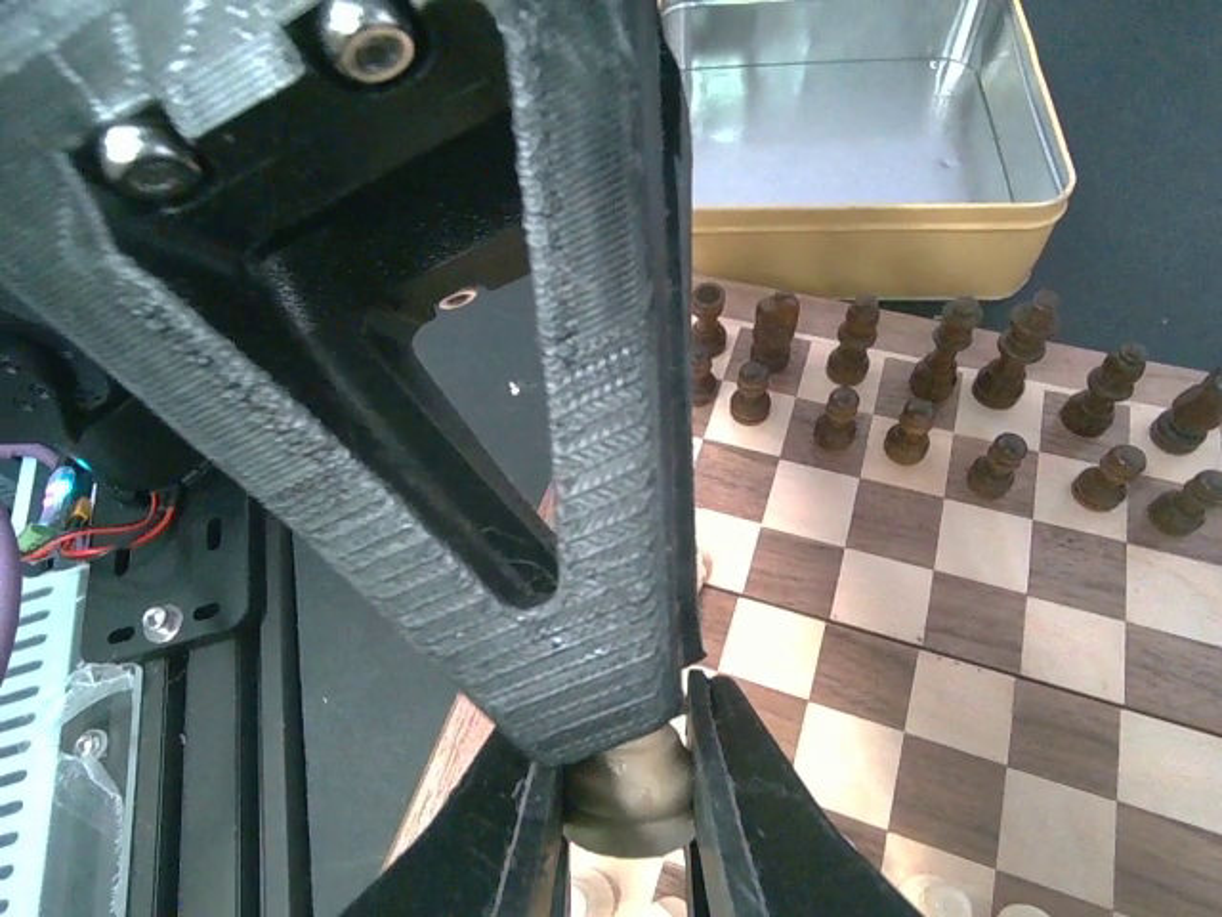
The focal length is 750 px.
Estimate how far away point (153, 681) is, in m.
0.29
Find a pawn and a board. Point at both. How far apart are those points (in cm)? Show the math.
Pawn: at (1100, 488), depth ≈ 25.7 cm
Board: at (986, 679), depth ≈ 24.0 cm
Difference across the image ≈ 7.8 cm
Depth difference = 25.7 − 24.0 = 1.7 cm
Distance = √(difference across the image² + depth difference²) = √(7.8² + 1.7²) = 8.0 cm
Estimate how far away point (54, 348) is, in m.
0.23
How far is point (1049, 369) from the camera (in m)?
0.30
